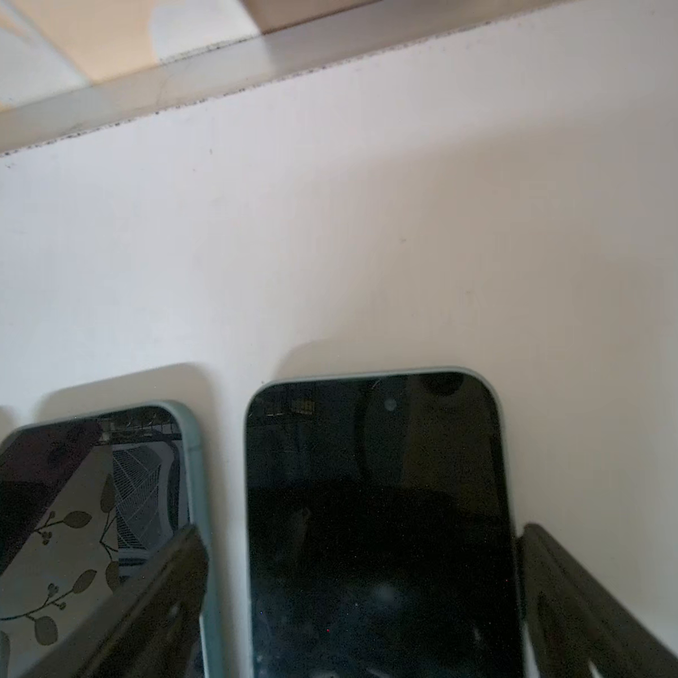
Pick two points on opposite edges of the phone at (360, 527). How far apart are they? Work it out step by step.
True span ≈ 7.0 cm
Edges: (248, 531), (510, 522)
Apparent span = sqrt((510 - 248)^2 + (531 - 522)^2) = 262 px
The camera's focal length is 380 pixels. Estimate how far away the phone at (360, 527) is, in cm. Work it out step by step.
Distance from the camera = focal length * true span / apparent span = 380 * 7.0 / 262 = 10.2 cm
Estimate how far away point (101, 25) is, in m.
0.147
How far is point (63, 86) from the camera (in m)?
0.169
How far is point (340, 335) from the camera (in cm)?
11.7
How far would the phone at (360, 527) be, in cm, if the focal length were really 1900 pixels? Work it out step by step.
Distance from the camera = focal length * true span / apparent span = 1900 * 7.0 / 262 = 50.8 cm
